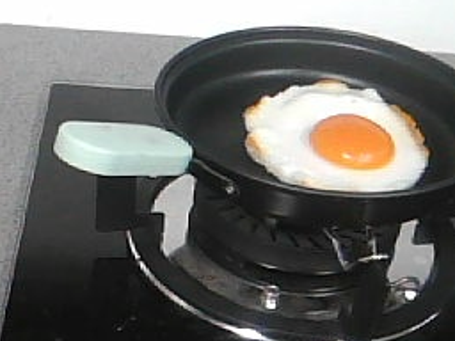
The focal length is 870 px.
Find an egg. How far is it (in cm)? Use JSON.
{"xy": [327, 135], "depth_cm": 42.4}
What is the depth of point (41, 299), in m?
0.438
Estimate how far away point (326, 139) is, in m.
0.422
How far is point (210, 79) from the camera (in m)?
0.482
